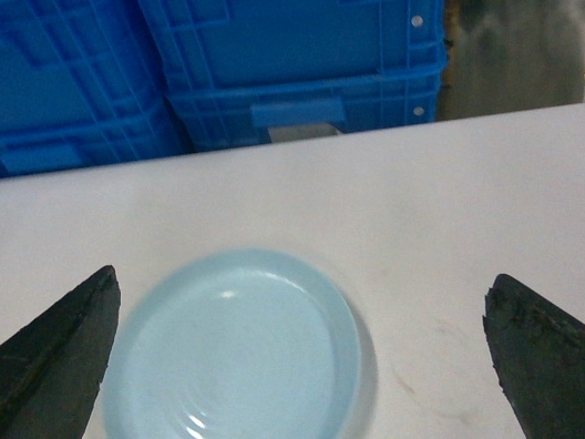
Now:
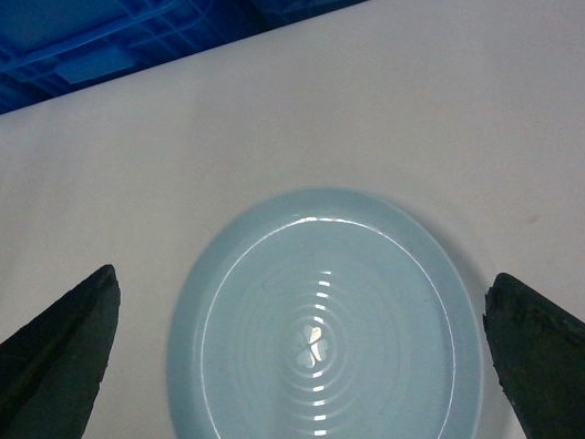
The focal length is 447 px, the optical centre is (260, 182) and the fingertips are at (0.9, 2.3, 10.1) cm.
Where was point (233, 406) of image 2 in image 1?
[158, 421]
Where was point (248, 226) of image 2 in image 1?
[181, 281]
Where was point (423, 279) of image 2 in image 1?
[320, 313]
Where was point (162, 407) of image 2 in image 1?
[98, 425]
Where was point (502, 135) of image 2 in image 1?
[365, 225]
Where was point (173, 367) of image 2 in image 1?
[108, 394]
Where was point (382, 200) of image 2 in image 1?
[292, 257]
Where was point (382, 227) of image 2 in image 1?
[291, 278]
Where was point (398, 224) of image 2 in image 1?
[303, 275]
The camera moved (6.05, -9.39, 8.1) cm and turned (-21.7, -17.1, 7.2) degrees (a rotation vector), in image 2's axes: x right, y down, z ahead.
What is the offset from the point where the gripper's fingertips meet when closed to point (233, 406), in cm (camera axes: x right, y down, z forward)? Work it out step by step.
Same point in image 1: (158, 421)
Lens distortion: small
Without the rotation = (158, 421) rotated by (21.7, 17.1, -7.2) degrees = (315, 231)
Parallax in y = 231 - 406 = -175 px
Pixels from centre = 231 - 182 = 49 px
Depth = (focal length * move down - pixels from centre * move ahead) / parallax = (447 * (-9.39) - 49 * 8.1) / (-175) = (-4197.33 - 396.9) / (-175) = -4594.23 / (-175) = 26.3 cm
Right of the camera = (x - centre x) * depth / focal length = (233 - 260) * 26.3 / 447 = -1.6 cm
Down from the camera = (y - centre y) * depth / focal length = (406 - 182) * 26.3 / 447 = 13.2 cm
From the fingertips = (right, down, depth) - fingertips = (-1.6, 13.2, 26.3) - (0.9, 2.3, 10.1) = (-2.5, 10.9, 16.2) cm
Is that point where the fingertips would close? no
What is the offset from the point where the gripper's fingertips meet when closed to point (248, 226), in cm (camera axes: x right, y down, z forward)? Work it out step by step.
Same point in image 1: (181, 281)
Lens distortion: small
Without the rotation = (181, 281) rotated by (21.7, 17.1, -7.2) degrees = (319, 109)
Parallax in y = 109 - 226 = -117 px
Pixels from centre = 109 - 182 = -73 px
Depth = (focal length * move down - pixels from centre * move ahead) / parallax = (447 * (-9.39) - (-73) * 8.1) / (-117) = (-4197.33 - (-591.3)) / (-117) = -3606.03 / (-117) = 30.8 cm
Right of the camera = (x - centre x) * depth / focal length = (248 - 260) * 30.8 / 447 = -0.8 cm
Down from the camera = (y - centre y) * depth / focal length = (226 - 182) * 30.8 / 447 = 3.0 cm
From the fingertips = (right, down, depth) - fingertips = (-0.8, 3.0, 30.8) - (0.9, 2.3, 10.1) = (-1.7, 0.7, 20.7) cm
Is that point where the fingertips would close? no
